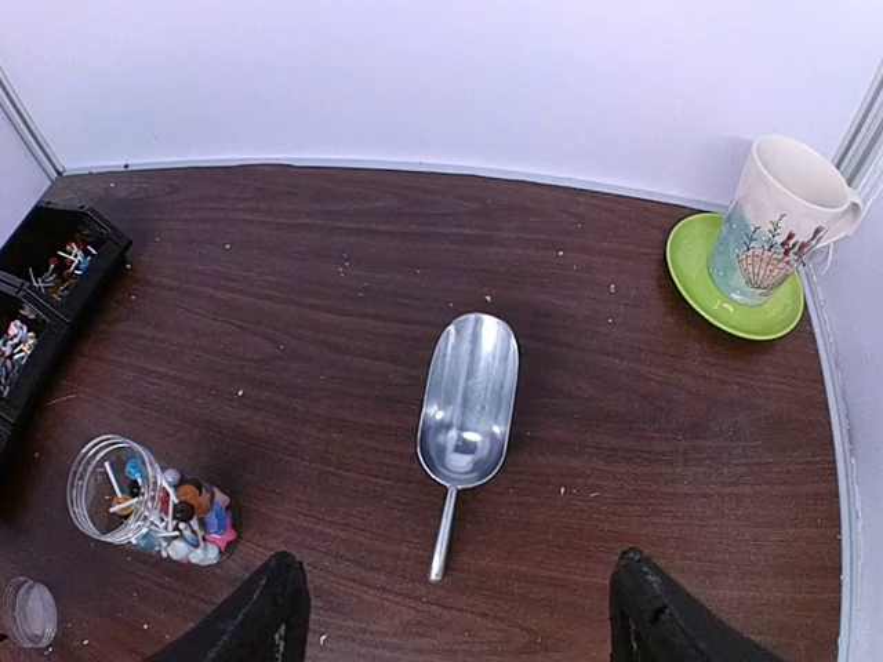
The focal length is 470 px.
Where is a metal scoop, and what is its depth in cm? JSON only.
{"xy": [473, 371], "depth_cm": 30.1}
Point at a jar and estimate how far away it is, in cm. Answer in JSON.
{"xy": [127, 499], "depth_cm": 23.5}
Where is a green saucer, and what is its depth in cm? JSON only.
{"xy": [770, 320], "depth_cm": 36.1}
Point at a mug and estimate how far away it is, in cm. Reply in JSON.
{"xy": [795, 206], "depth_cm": 26.8}
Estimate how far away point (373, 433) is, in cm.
34.0
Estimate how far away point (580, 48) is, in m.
0.36
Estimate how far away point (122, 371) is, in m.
0.38
